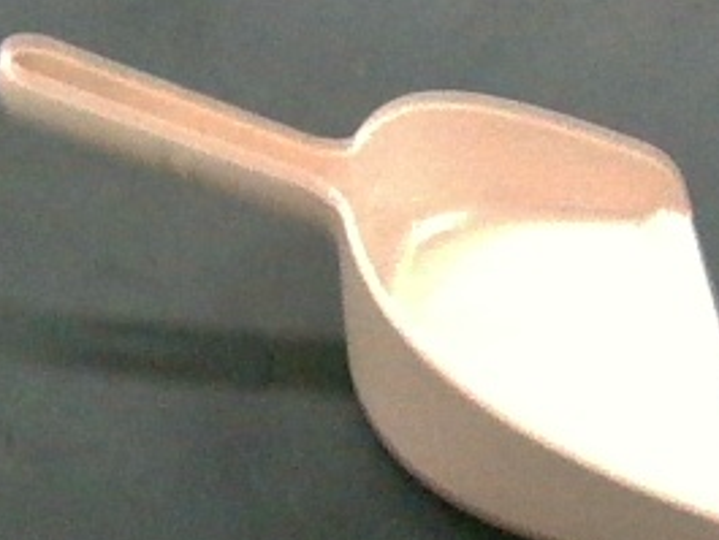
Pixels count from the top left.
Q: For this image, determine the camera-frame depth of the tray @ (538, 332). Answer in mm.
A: approx. 433 mm
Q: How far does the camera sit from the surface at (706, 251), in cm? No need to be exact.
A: approx. 51 cm
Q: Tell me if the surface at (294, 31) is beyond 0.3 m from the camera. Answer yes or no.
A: yes
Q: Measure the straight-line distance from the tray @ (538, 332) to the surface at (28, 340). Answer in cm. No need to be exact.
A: approx. 19 cm
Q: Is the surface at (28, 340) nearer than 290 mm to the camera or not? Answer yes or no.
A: no
